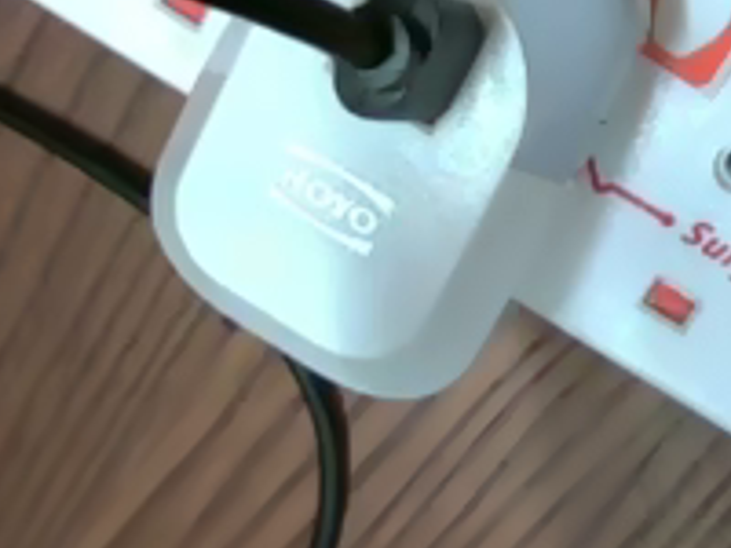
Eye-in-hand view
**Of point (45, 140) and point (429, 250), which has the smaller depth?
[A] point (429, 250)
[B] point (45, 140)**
[A] point (429, 250)

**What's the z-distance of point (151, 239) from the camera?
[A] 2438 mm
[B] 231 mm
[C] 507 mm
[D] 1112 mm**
[B] 231 mm

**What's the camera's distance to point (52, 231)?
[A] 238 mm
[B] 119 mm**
[A] 238 mm

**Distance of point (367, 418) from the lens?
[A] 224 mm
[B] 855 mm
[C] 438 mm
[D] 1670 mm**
[A] 224 mm

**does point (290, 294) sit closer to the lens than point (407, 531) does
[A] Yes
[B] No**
[A] Yes

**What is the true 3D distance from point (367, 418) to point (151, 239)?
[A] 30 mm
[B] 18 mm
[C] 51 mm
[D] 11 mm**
[C] 51 mm

